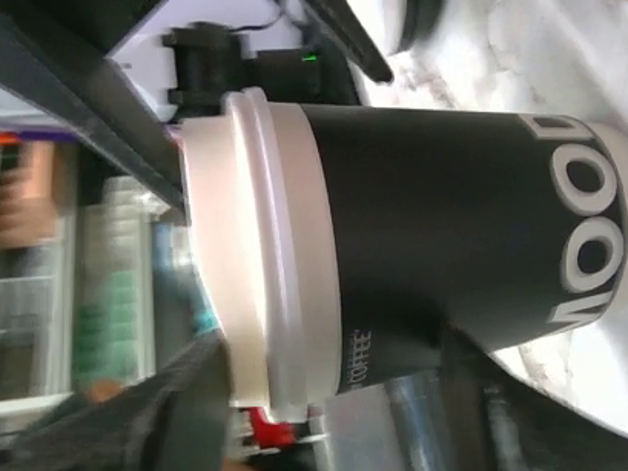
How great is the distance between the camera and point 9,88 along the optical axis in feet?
0.45

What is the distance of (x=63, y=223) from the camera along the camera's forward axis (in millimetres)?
2609

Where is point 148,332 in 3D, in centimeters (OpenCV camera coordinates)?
(-61.3, 36.1, 228.2)

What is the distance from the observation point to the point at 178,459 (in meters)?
0.10

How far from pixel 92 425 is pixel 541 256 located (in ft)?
0.35

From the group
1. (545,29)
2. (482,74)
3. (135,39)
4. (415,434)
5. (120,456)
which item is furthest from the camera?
(135,39)

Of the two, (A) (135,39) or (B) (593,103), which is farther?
(A) (135,39)

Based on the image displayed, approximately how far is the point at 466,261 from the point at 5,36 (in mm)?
112

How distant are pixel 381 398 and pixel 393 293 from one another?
38.4 centimetres

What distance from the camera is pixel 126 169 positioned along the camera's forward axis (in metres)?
0.14

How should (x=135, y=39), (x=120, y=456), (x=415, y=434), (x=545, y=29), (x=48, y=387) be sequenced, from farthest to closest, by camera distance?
1. (x=48, y=387)
2. (x=135, y=39)
3. (x=415, y=434)
4. (x=545, y=29)
5. (x=120, y=456)

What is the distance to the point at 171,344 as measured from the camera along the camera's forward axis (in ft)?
8.19

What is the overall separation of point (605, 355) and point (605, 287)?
0.142 ft

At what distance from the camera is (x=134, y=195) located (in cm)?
276.8

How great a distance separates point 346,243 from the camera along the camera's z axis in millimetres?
129

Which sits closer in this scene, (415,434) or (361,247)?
(361,247)

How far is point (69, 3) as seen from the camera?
17.7cm

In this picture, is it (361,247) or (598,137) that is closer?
(361,247)

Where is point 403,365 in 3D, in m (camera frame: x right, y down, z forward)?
(0.022, 0.032, 0.144)

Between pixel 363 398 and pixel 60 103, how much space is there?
0.49 meters

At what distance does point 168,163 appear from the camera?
155 mm

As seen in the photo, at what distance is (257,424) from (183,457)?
1.08 metres

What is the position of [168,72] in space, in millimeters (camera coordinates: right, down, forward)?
(-120, -134, 516)
